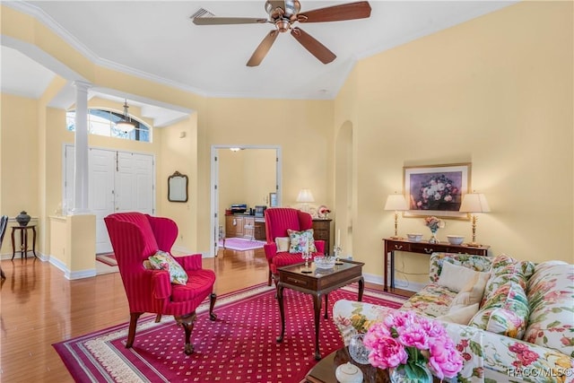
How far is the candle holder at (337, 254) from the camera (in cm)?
312.8
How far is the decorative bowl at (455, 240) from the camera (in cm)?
355.3
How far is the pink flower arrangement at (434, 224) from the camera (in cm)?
373.6
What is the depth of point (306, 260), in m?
3.078
